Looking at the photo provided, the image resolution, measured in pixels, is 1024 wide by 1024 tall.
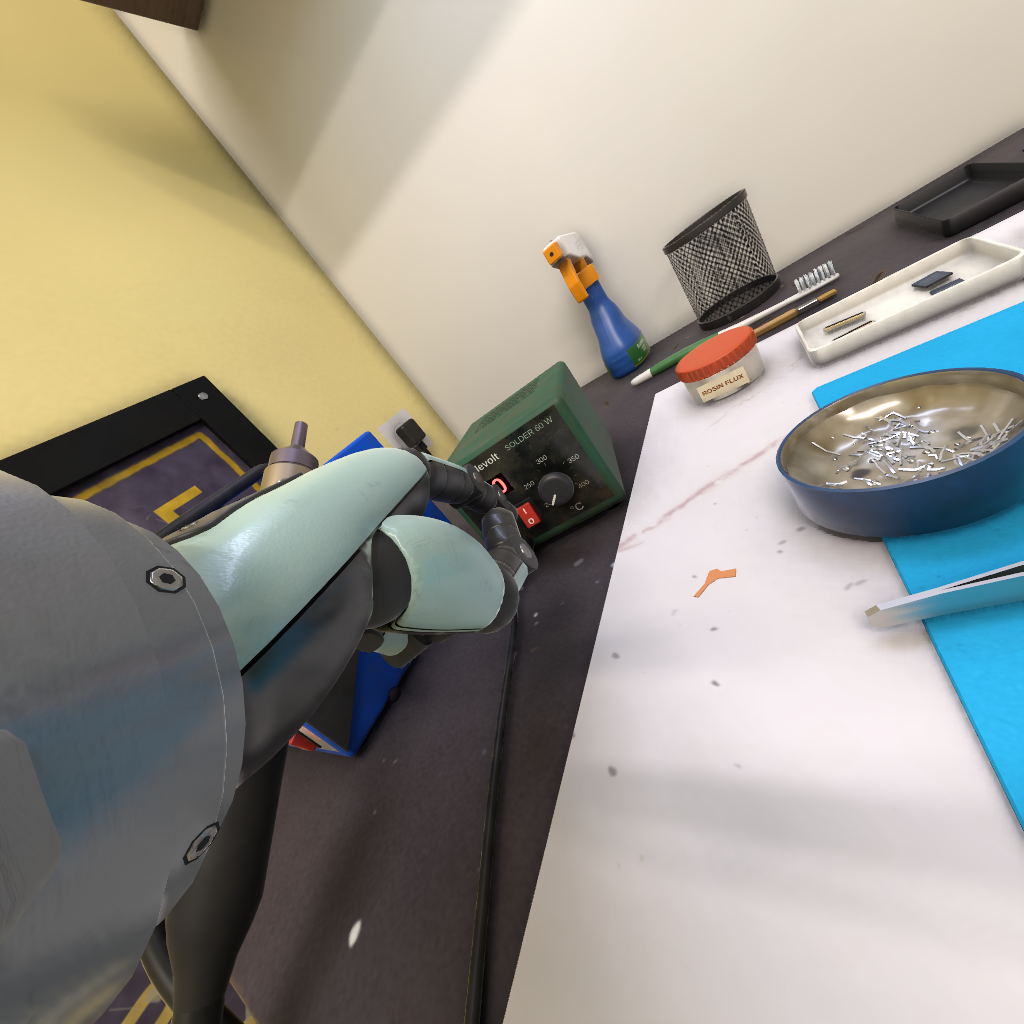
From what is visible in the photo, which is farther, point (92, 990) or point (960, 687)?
point (960, 687)

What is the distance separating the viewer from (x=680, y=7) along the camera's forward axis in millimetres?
364

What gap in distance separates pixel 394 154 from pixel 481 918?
72.2 centimetres

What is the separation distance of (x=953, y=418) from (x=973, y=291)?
11.8 cm

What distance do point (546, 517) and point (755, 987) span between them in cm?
21.6

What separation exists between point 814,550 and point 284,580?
0.169 m

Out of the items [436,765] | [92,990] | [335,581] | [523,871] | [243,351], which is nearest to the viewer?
[92,990]

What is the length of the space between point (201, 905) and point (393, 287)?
0.699 meters

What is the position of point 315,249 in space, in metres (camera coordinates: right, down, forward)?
(-0.313, -0.418, 0.635)

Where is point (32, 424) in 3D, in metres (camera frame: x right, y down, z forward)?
(-0.432, -0.079, 0.359)

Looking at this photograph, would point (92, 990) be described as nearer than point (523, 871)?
Yes

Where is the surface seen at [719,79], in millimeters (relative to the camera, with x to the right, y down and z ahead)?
(199, -415, 382)

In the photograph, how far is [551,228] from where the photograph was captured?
505 millimetres

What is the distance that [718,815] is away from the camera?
104 millimetres

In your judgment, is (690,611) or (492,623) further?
(690,611)

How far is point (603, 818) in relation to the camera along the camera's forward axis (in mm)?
121

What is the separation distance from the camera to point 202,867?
12.9 cm

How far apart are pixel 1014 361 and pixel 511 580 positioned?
209 mm

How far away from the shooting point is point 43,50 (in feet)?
1.486

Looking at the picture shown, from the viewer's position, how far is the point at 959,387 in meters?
0.137

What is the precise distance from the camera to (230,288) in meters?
0.530

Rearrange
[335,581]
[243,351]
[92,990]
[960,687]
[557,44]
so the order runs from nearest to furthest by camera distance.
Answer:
[92,990] < [335,581] < [960,687] < [557,44] < [243,351]

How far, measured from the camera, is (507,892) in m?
0.129
